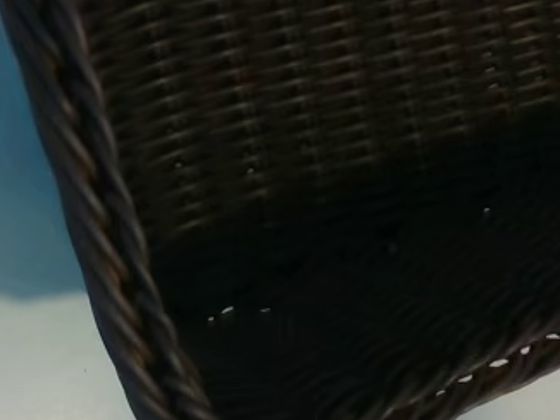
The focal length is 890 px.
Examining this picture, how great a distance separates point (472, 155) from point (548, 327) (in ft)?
0.22

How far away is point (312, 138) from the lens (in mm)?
225

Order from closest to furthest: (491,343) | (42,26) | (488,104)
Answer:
1. (42,26)
2. (491,343)
3. (488,104)

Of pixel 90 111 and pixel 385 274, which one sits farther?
pixel 385 274

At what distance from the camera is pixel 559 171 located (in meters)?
0.26

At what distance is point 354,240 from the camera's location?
232 millimetres

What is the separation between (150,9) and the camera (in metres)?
0.20

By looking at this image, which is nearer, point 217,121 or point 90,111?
point 90,111

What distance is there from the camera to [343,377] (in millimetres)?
184

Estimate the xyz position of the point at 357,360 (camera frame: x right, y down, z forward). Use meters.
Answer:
(0.016, 0.032, 0.189)

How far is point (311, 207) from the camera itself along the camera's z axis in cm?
22.7

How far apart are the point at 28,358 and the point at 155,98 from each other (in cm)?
6.8

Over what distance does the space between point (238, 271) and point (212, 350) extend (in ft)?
0.08

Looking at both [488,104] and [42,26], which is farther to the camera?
[488,104]

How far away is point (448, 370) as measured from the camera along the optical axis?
0.18 meters

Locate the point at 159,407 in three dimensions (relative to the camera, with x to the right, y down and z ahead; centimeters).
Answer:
(-2.1, 3.5, 15.6)

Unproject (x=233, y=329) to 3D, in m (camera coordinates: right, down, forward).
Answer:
(-0.011, 0.028, 0.211)

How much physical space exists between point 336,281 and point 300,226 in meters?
0.02

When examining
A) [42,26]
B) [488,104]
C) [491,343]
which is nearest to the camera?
[42,26]

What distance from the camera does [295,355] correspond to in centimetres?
19.4

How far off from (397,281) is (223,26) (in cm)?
7.4

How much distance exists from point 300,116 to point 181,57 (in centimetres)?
3.4

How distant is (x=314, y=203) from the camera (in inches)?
8.94
